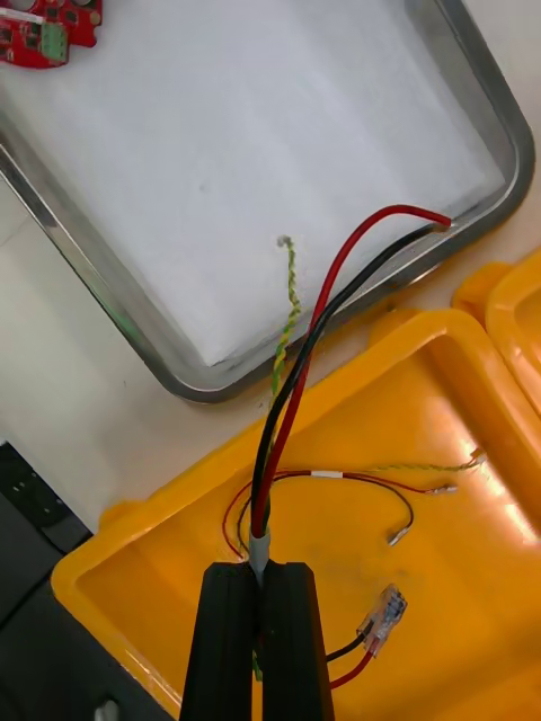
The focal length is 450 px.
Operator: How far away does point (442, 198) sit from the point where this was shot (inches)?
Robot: Around 10.7 in.
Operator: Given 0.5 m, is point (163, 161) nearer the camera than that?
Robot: yes
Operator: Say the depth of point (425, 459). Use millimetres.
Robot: Looks like 319 mm.
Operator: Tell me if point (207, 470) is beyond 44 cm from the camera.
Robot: no
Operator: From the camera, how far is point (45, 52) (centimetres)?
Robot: It's about 25.7 cm away.
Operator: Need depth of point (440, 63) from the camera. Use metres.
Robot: The camera is 0.252 m from point (440, 63).
